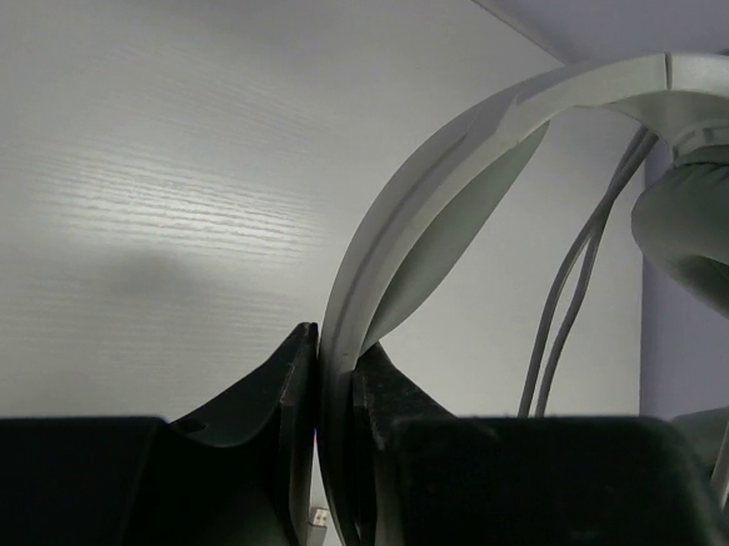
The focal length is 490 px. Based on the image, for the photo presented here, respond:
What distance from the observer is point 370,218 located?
0.394ft

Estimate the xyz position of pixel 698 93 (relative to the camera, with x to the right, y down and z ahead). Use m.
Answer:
(0.075, -0.041, 0.112)

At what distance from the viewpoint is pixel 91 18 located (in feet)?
0.916

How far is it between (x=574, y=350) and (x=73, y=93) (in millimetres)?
577

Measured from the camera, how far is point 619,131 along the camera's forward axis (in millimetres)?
710

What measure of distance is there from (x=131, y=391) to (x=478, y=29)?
0.468 meters

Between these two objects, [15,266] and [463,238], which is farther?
[15,266]

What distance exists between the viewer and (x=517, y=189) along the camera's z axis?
542 mm

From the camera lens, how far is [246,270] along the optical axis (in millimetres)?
335

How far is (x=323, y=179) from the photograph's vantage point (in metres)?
0.379

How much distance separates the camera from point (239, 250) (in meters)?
0.333

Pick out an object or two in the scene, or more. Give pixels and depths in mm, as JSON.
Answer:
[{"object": "curved headband", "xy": [450, 161], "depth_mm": 107}, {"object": "ear cup", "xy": [700, 229], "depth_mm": 131}]

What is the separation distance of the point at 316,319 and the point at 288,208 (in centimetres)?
8.6

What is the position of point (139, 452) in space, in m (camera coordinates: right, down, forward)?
(-0.017, 0.013, 0.035)

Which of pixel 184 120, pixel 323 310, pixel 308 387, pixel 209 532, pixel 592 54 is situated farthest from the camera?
pixel 592 54

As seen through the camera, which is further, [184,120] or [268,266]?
[268,266]

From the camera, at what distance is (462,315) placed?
476 millimetres

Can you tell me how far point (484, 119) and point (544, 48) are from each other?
561mm
